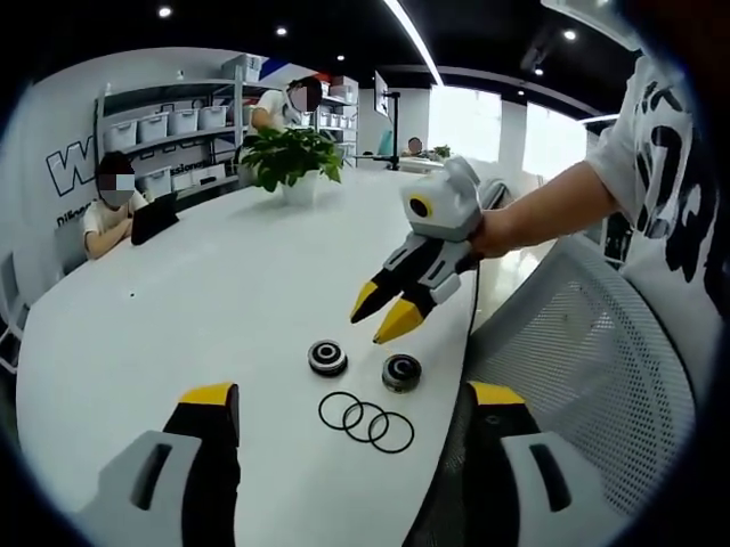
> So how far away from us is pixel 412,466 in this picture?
16.2 centimeters.
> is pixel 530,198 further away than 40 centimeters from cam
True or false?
False.
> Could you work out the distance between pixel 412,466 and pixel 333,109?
482.4 centimeters.
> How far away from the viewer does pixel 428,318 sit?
33.5 centimeters.
